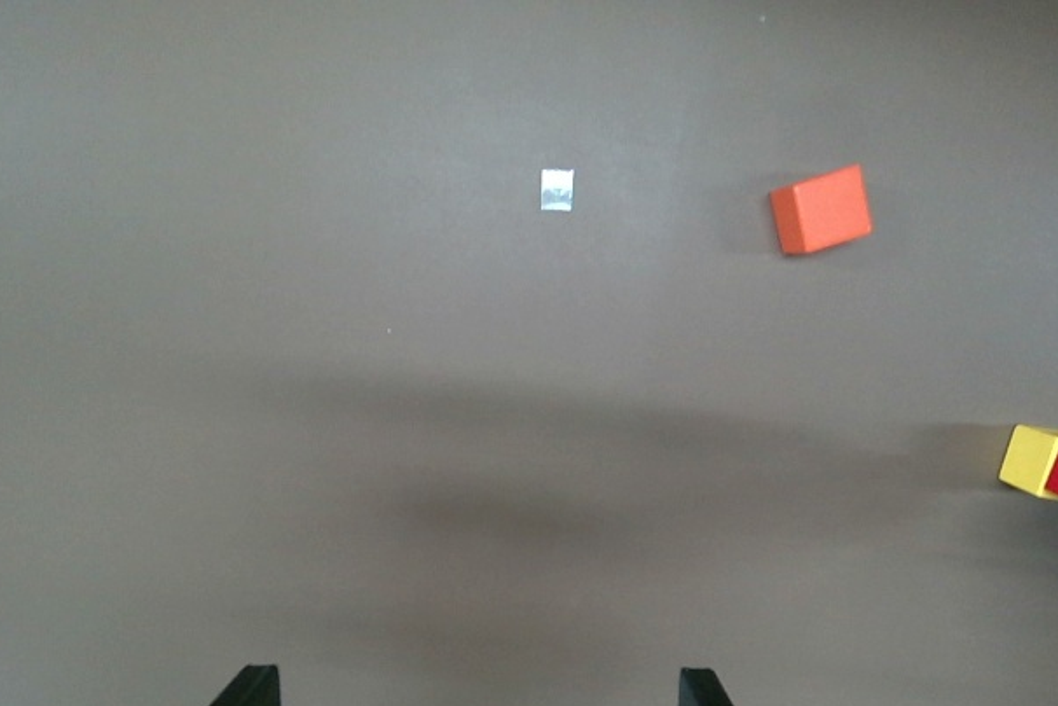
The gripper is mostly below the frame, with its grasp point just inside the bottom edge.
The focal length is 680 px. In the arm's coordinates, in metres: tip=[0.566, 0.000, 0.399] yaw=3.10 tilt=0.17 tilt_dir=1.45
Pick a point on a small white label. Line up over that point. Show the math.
Small white label: pixel (556, 179)
Spot straight below the gripper: (517, 377)
Gap right in the picture ≈ 0.033 m
Gap up in the picture ≈ 0.153 m
Picture right, in the arm's axes = (cos(yaw), sin(yaw)) = (cos(3.10), sin(3.10)) = (-0.999, 0.042)
Picture up, in the arm's axes = (-sin(yaw), cos(yaw)) = (-0.042, -0.999)
Move = gap right * picture right + gap up * picture up = 0.033 * (-0.999, 0.042) + 0.153 * (-0.042, -0.999) = (-0.039, -0.151) m
Goal = tip + move = (0.566, 0.000) + (-0.039, -0.151) = (0.527, -0.151) m
Distance to move = sqrt((-0.039)^2 + (-0.151)^2) = 0.156 m
Lined up before moving (within 0.02 m)? 0.156 >= 0.02, so no
